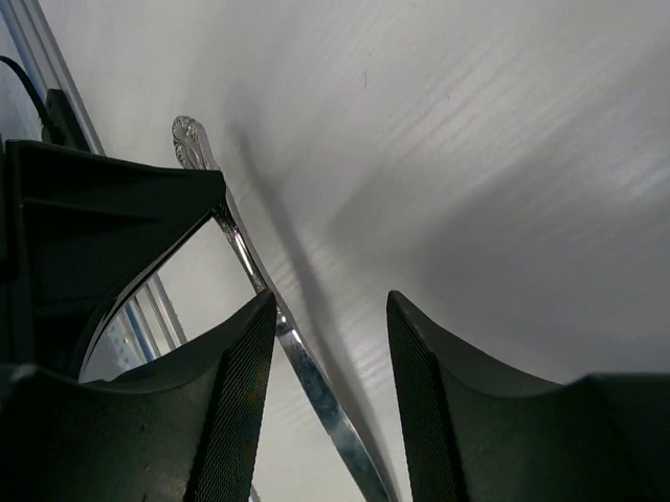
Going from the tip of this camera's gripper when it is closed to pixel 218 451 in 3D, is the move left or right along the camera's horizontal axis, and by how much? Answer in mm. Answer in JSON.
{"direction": "left", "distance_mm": 21}

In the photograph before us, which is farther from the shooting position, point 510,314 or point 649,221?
point 510,314

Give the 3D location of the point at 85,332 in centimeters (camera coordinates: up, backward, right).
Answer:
(-2.6, -13.1, -8.1)

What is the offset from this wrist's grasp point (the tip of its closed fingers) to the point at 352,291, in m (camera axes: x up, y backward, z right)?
(0.001, -0.026, 0.009)

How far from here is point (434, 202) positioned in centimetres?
14.2

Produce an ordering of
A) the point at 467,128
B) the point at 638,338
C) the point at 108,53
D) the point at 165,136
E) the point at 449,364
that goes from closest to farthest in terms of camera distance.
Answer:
the point at 449,364 → the point at 638,338 → the point at 467,128 → the point at 165,136 → the point at 108,53

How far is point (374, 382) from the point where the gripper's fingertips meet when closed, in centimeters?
5.0

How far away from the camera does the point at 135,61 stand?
268 millimetres

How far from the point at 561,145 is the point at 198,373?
10.9cm

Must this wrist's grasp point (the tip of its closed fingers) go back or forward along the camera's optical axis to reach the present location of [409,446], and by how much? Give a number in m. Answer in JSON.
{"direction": "back", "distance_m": 0.037}

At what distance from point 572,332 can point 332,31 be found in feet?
0.445

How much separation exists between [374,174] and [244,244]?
8.1cm

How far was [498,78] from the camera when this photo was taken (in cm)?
12.1

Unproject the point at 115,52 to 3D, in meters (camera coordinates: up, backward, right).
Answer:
(0.139, -0.286, -0.156)

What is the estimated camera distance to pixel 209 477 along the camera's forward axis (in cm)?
7.7

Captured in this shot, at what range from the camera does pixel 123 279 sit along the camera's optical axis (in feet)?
0.484

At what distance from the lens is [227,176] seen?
221mm

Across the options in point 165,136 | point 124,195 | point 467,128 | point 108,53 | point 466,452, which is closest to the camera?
point 466,452

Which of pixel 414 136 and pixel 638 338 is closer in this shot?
pixel 638 338

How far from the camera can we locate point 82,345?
128 millimetres

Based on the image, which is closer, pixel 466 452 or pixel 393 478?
pixel 466 452

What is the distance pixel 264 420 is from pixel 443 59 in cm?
20.9

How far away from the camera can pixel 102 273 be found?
14.6cm

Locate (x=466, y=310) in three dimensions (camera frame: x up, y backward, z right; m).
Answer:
(-0.021, -0.141, 0.045)

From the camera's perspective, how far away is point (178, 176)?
18.4cm

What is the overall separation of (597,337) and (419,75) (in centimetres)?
9.8

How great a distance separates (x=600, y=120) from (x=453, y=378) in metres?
0.081
